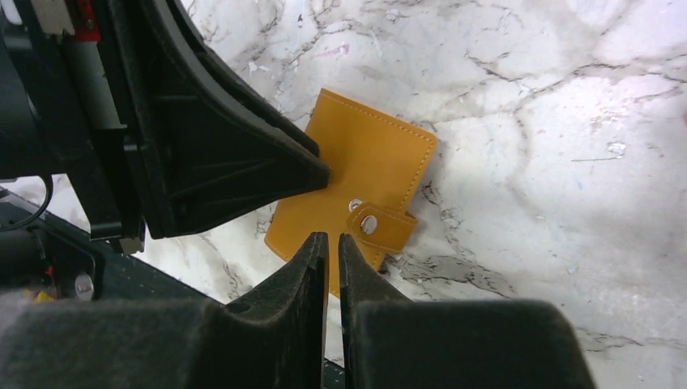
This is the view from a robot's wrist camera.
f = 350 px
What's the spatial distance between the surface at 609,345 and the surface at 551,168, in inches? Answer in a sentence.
The vector from the surface at 609,345 to the surface at 551,168 has a length of 3.4 inches.
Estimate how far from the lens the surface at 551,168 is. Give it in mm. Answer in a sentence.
The camera sees the surface at 551,168 at a depth of 166 millimeters.
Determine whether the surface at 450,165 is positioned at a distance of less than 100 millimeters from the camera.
No
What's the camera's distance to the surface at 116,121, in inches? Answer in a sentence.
Seen from the camera, the surface at 116,121 lies at a depth of 4.5 inches.
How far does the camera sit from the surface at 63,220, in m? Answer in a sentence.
The distance between the lens and the surface at 63,220 is 0.362 meters.
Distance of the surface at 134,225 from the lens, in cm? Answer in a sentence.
Along the camera's viewing axis, the surface at 134,225 is 13.5 centimeters out.
